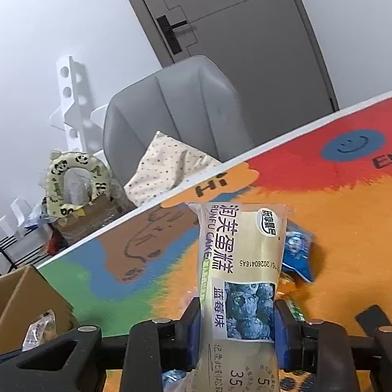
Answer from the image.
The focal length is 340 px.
From where this photo was taken, how far away is the blueberry cake packet @ (x=241, y=270)?
A. 0.141 m
B. 0.017 m
C. 0.034 m
D. 0.069 m
Answer: A. 0.141 m
From where this photo was taken, how far away is the spot at pixel (x=333, y=162)?
A. 0.220 m
B. 0.837 m
C. 0.429 m
D. 0.113 m
Answer: C. 0.429 m
From where this photo was taken, how far away is the spot at pixel (x=200, y=15)?
A. 1.127 m
B. 1.728 m
C. 2.648 m
D. 0.735 m
Answer: B. 1.728 m
From where this photo was taken, how far away is the spot at pixel (x=102, y=218)?
A. 1.826 m
B. 1.159 m
Answer: A. 1.826 m
